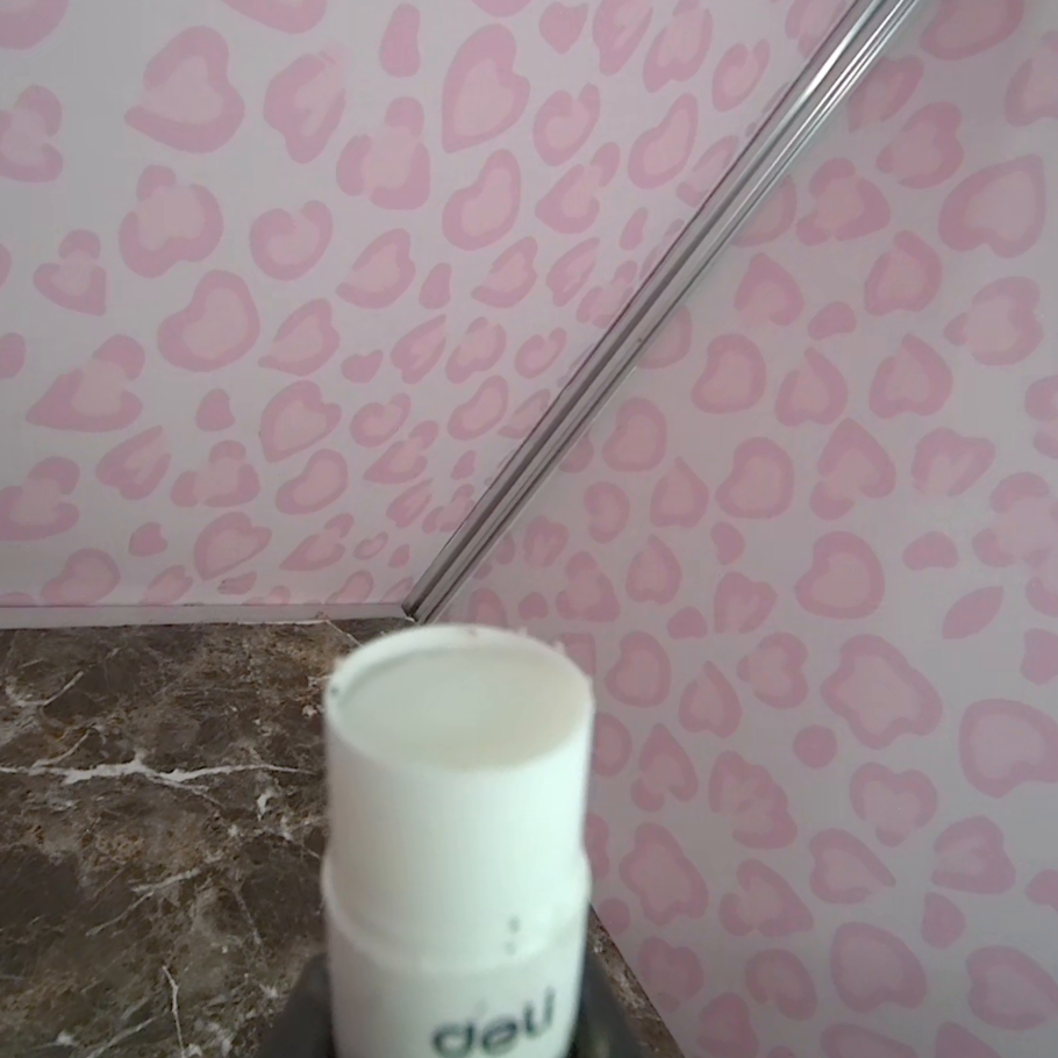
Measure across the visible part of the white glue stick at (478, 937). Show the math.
Physical size: about 2.3 cm
Endpoints: (326, 936), (584, 938)
Size in pixels = sqrt((584 - 326)^2 + (938 - 936)^2) = 258 px
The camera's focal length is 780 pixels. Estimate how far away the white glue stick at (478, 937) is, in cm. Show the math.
Distance = focal length * physical size / size in pixels = 780 * 2.3 / 258 = 7.0 cm
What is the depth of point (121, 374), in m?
0.52
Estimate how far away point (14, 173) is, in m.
0.41
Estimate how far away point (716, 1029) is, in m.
0.72
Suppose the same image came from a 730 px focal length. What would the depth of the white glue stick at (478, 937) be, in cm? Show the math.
Distance = focal length * physical size / size in pixels = 730 * 2.3 / 258 = 6.5 cm
